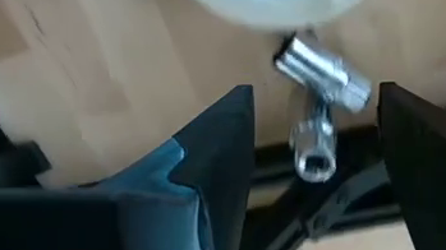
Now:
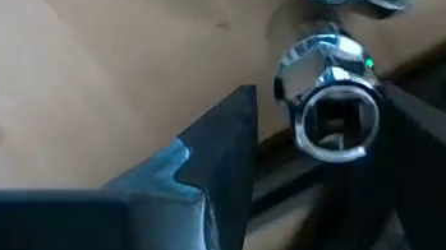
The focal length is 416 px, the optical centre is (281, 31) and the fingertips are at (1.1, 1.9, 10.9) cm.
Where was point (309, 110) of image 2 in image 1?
[307, 157]
